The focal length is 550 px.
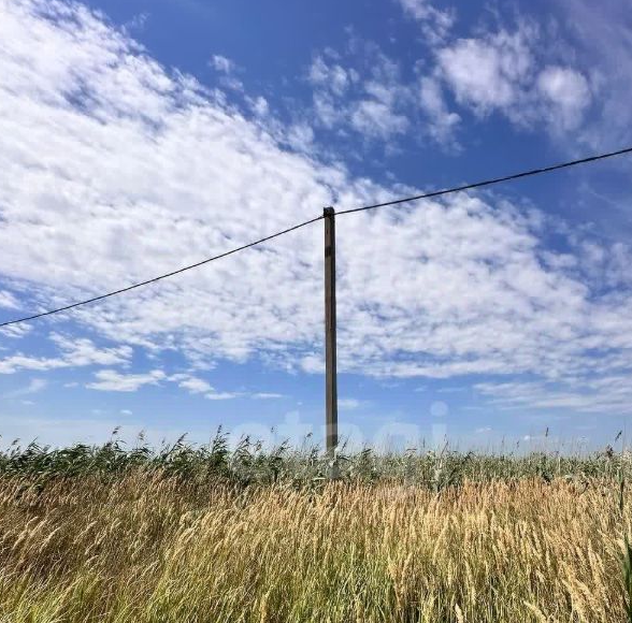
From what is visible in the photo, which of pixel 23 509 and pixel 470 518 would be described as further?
pixel 23 509

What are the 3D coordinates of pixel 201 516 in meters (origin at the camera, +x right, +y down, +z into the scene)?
(-1.68, 3.04, 8.20)

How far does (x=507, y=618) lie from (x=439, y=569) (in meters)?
0.66

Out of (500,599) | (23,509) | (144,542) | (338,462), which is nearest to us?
(500,599)

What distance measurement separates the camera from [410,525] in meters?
5.47

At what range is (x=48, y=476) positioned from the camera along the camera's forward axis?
11353 millimetres

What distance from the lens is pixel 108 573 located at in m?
5.76

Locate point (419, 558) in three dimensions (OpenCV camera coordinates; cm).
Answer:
(99, 235, 517)

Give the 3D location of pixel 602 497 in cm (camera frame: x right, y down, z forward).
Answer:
(435, 285, 817)

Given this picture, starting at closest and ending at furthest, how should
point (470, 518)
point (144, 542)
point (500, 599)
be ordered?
1. point (500, 599)
2. point (470, 518)
3. point (144, 542)

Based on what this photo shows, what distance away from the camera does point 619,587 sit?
16.2 feet

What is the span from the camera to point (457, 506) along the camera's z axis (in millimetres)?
7592

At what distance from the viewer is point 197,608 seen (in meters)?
4.49

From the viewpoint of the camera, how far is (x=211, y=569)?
5224 millimetres

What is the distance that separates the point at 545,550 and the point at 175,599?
137 inches

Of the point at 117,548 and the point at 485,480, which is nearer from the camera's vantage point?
the point at 117,548

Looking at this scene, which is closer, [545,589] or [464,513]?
[545,589]

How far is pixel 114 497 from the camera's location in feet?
31.9

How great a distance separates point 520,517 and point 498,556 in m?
2.81

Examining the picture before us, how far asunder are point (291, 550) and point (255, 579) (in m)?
0.65

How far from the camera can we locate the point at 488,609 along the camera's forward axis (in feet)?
14.2

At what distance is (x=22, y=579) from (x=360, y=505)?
4273mm

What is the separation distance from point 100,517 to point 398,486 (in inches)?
211
